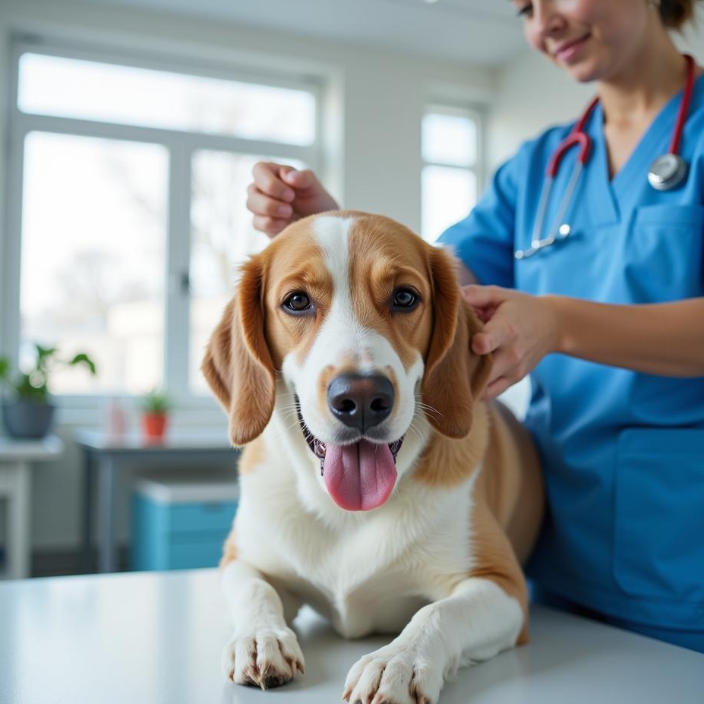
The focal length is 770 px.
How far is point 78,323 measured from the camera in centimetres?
452

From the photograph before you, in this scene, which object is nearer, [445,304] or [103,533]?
[445,304]

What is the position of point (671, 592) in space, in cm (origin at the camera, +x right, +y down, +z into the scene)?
(48, 36, 115)

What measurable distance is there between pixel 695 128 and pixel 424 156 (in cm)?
421

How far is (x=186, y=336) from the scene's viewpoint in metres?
4.65

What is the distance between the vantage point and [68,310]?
14.7 ft

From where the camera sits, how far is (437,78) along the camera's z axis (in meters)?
5.19

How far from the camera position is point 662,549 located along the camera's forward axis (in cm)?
116

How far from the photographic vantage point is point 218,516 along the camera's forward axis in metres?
3.35

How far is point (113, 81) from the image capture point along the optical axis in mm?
4541

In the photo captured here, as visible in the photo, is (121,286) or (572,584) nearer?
(572,584)

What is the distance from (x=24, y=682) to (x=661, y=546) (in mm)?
897

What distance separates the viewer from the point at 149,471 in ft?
14.6

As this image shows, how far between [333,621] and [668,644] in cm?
44

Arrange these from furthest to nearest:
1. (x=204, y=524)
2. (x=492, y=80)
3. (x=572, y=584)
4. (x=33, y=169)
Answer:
1. (x=492, y=80)
2. (x=33, y=169)
3. (x=204, y=524)
4. (x=572, y=584)

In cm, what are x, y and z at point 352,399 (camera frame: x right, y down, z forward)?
(0, 5, 84)

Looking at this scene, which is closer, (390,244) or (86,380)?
(390,244)

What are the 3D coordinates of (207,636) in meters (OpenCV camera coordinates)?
(-0.19, 0.37, 0.98)

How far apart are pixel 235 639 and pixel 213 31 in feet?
14.3

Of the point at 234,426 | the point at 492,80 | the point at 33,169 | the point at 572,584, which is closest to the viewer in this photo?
the point at 234,426

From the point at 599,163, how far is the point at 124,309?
3703 mm

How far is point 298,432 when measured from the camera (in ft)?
3.34

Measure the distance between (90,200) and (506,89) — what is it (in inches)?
113
